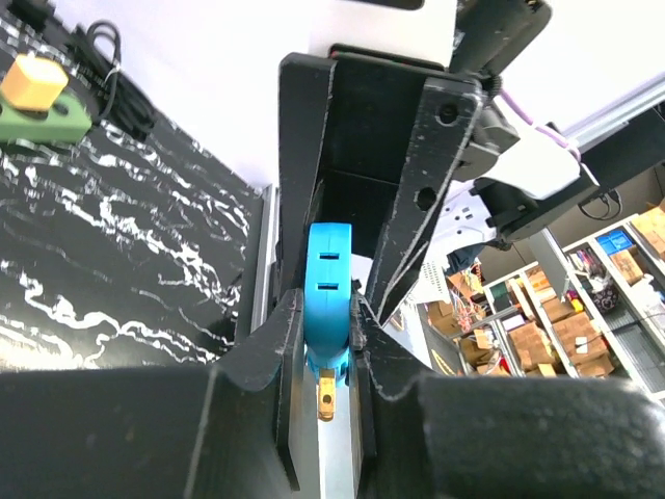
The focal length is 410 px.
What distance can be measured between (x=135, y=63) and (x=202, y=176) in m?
0.204

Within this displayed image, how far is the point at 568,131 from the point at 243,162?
63.5 cm

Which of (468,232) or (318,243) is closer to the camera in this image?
(318,243)

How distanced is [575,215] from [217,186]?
412.1 cm

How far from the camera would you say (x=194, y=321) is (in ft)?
1.626

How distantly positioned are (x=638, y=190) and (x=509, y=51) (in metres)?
4.495

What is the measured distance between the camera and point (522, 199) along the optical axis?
48.8cm

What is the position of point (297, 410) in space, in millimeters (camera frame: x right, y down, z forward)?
(-10, 41, 106)

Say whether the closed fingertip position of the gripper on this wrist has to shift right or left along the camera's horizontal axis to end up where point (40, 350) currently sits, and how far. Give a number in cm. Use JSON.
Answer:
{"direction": "left", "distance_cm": 24.9}

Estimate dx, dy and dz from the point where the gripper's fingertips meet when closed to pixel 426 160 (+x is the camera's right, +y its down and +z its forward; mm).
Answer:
(38, -55, 7)

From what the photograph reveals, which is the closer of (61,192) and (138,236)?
(61,192)

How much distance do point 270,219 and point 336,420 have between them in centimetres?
36.8

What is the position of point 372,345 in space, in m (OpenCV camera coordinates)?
(0.009, 0.022, 0.095)

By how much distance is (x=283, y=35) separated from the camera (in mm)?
637

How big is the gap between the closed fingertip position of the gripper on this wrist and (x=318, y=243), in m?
0.024

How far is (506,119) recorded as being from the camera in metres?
0.323

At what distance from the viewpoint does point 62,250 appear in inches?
15.83

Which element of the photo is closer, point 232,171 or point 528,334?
point 232,171

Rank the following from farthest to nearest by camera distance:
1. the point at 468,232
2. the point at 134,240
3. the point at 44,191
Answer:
the point at 468,232
the point at 134,240
the point at 44,191

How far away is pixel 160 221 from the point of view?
531 millimetres

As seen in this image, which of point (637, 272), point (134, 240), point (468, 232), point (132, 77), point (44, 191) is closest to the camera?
point (44, 191)

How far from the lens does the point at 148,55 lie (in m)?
0.634

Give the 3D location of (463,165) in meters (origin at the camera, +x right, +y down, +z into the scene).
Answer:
(0.092, -0.062, 0.286)

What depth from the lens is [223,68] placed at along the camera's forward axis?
66.1 centimetres

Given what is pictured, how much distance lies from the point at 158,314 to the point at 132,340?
4.7 centimetres

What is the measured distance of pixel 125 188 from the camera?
50.9 centimetres

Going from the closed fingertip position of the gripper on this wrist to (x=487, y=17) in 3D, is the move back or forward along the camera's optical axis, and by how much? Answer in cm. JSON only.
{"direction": "forward", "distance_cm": 5.2}
